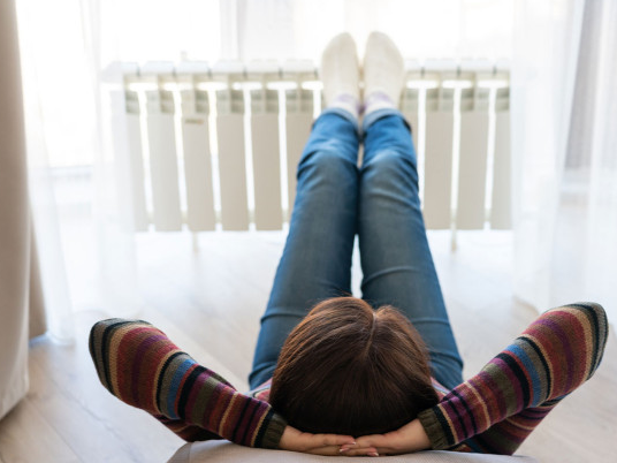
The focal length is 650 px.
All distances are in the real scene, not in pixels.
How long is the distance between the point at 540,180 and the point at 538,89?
8.8 inches

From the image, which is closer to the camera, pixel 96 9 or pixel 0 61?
pixel 0 61

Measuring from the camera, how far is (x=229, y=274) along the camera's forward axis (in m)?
1.92

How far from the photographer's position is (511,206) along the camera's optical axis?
1.75 meters

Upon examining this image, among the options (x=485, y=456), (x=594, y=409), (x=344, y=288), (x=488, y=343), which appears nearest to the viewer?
(x=485, y=456)

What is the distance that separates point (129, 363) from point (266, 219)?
121 cm

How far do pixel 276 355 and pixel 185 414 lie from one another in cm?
28

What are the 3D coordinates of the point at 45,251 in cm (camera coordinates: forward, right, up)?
(151, -61, -5)

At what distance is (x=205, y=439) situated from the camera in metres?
0.70

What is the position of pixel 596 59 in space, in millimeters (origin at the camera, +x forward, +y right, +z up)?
(1426, 645, 385)

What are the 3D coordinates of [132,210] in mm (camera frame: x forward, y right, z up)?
(1662, -448, 54)

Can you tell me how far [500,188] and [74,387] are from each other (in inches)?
46.6

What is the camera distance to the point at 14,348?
128cm

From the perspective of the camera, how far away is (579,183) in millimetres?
1573

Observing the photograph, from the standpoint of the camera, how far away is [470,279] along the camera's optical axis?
1.85 metres

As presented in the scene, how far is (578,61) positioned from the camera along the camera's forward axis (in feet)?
4.82

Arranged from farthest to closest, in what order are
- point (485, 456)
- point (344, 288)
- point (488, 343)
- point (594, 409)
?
1. point (488, 343)
2. point (594, 409)
3. point (344, 288)
4. point (485, 456)

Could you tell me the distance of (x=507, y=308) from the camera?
66.6 inches

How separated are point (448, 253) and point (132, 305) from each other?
3.15ft

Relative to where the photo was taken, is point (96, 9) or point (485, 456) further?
point (96, 9)

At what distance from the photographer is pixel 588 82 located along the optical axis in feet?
4.87

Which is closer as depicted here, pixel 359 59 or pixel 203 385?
pixel 203 385

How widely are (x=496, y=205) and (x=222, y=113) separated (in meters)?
0.79
